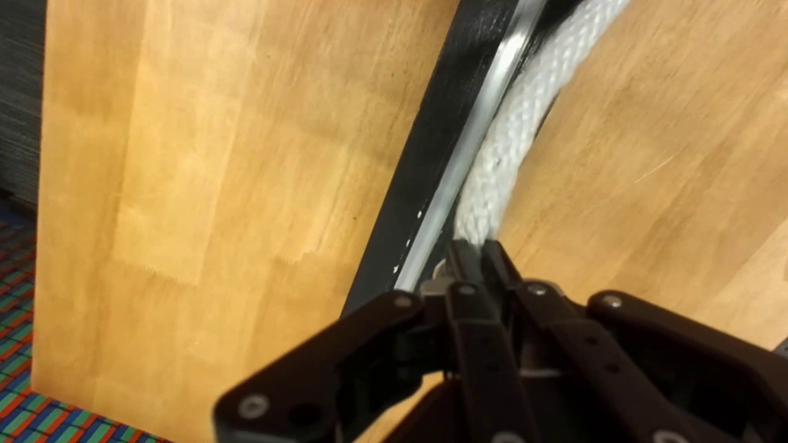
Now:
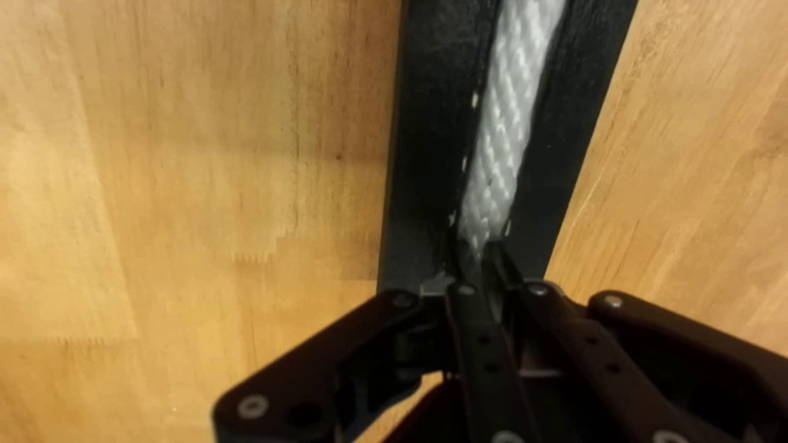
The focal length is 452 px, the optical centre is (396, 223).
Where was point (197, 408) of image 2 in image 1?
[210, 347]
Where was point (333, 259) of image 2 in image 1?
[332, 277]
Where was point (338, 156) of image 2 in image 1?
[355, 218]
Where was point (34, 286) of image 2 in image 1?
[155, 233]
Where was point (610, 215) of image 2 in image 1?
hidden
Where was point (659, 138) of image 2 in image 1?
[548, 269]
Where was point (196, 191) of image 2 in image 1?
[269, 210]
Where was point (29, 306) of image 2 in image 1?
[146, 243]
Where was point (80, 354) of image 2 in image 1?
[158, 283]
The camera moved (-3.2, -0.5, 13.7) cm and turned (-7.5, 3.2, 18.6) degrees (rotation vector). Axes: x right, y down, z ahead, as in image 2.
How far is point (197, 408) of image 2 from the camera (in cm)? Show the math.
Same point in image 1: (210, 347)
Lens distortion: small
With the camera's turn undone = (210, 347) rotated by (7.5, -3.2, -18.6) degrees = (227, 344)
Shift in y = 344 - 408 = -64 px
Pixels from centre = 344 - 223 = 121 px
Depth = (focal length · move down - pixels from centre · move ahead) / shift = (452 · (-0.5) - 121 · 13.7) / (-64) = (-226 - 1657.7) / (-64) = -1883.7 / (-64) = 29.4 cm
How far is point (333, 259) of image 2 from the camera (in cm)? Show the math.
Same point in image 1: (332, 277)
Lens distortion: small
With the camera's turn undone = (332, 277) rotated by (7.5, -3.2, -18.6) degrees = (318, 240)
Shift in y = 240 - 259 = -19 px
Pixels from centre = 240 - 223 = 17 px
Depth = (focal length · move down - pixels from centre · move ahead) / shift = (452 · (-0.5) - 17 · 13.7) / (-19) = (-226 - 232.9) / (-19) = -458.9 / (-19) = 24.2 cm
